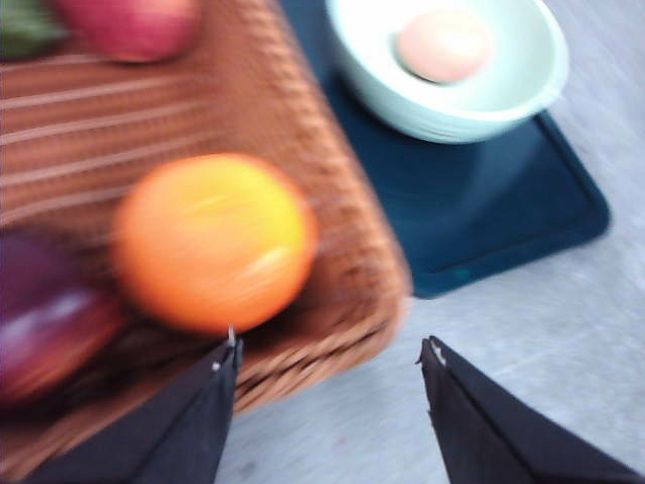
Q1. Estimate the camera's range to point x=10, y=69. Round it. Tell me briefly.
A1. 25 centimeters from the camera.

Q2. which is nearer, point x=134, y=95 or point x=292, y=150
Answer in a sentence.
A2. Point x=292, y=150 is closer to the camera.

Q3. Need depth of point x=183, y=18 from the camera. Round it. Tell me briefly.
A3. Close to 24 centimeters.

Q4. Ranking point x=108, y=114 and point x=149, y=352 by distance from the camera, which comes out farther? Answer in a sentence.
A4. That's point x=108, y=114.

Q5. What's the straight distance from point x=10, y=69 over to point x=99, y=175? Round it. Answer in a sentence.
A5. That's roughly 8 centimeters.

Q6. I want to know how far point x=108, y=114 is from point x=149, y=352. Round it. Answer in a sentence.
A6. It comes to 13 centimeters.

